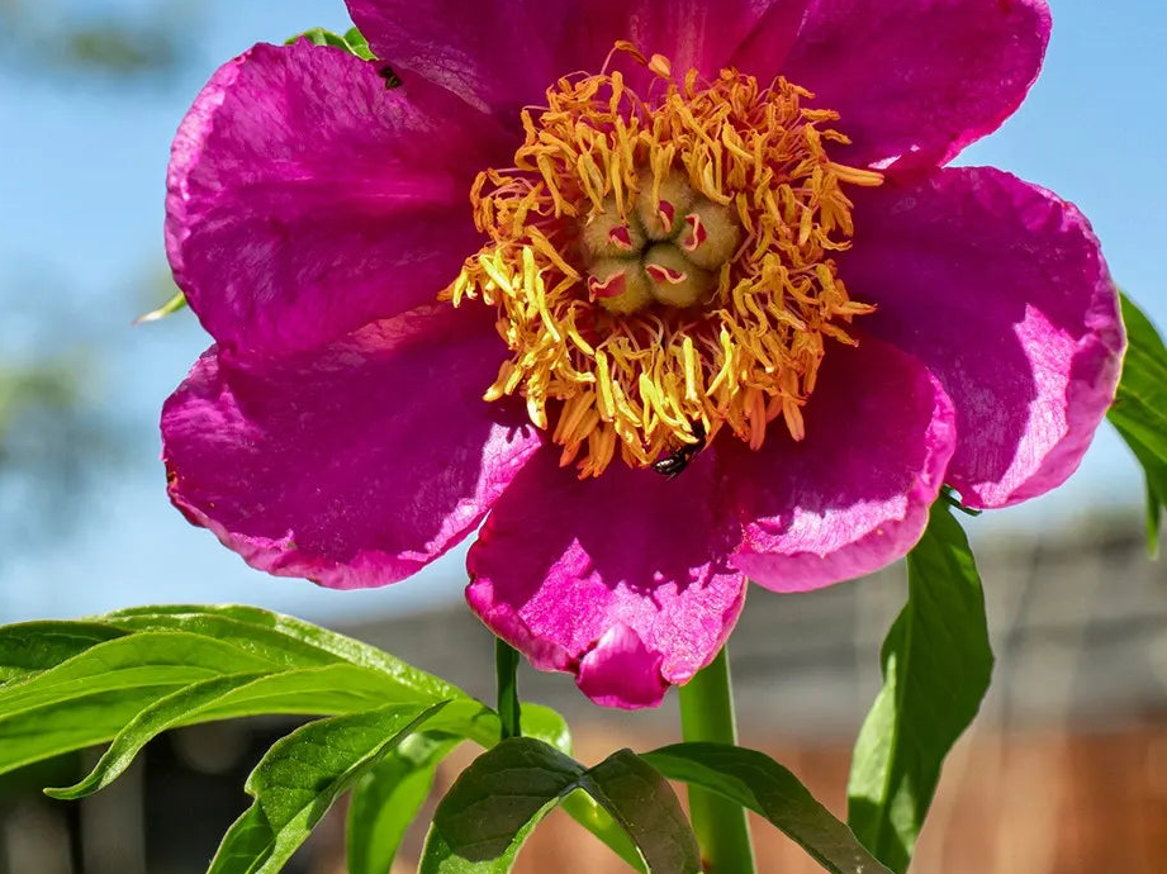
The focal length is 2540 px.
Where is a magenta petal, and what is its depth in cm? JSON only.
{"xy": [347, 449], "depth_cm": 29.6}
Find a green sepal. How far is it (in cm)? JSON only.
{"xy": [335, 41], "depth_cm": 30.2}
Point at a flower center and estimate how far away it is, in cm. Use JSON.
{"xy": [664, 260], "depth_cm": 30.7}
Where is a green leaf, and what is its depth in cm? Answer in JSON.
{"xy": [241, 702], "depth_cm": 28.0}
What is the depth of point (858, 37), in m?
0.293
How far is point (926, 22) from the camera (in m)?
0.290
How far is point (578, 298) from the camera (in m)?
0.311
